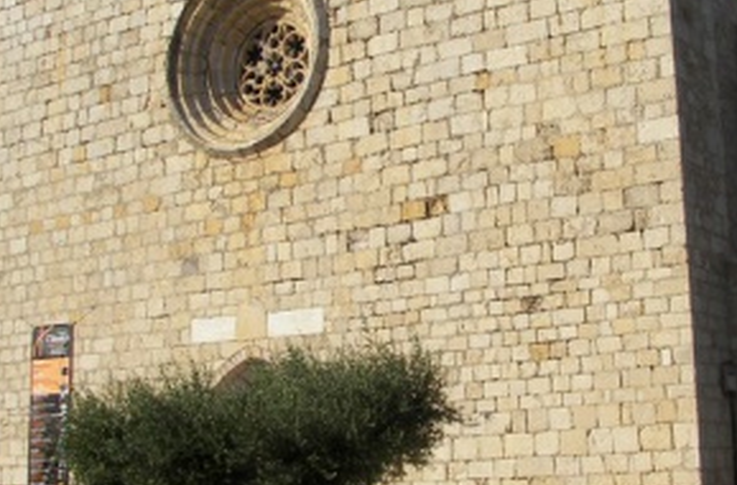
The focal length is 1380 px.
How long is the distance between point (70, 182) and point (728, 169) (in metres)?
7.00

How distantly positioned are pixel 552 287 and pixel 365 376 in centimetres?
256

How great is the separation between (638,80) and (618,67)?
23 cm

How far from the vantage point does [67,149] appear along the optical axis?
50.0ft

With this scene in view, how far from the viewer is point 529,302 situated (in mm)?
11692

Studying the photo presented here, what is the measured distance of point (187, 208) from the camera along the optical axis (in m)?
14.1

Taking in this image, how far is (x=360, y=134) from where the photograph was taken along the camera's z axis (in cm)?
1295

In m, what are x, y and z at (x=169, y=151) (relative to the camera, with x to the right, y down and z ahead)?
(-2.06, -0.94, 14.36)

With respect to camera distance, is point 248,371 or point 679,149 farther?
point 248,371

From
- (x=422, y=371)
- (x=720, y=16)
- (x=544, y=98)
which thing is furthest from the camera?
(x=720, y=16)

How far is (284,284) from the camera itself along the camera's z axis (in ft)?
43.3

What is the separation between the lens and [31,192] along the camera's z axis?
1543 centimetres

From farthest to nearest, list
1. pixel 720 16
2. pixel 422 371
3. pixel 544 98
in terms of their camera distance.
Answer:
pixel 720 16 → pixel 544 98 → pixel 422 371

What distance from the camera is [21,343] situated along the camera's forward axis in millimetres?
15222

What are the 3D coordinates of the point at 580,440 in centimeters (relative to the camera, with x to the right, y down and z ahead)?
(173, 161, 1125)

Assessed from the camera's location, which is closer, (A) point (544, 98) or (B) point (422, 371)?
(B) point (422, 371)

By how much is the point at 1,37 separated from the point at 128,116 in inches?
96.4

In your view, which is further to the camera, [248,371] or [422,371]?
[248,371]

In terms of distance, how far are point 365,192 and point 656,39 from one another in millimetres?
3095

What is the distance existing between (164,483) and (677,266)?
4431 mm

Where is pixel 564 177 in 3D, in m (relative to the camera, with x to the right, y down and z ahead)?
(1.67, -0.55, 11.66)

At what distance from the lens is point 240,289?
1348 cm

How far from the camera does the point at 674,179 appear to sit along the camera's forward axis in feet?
36.5
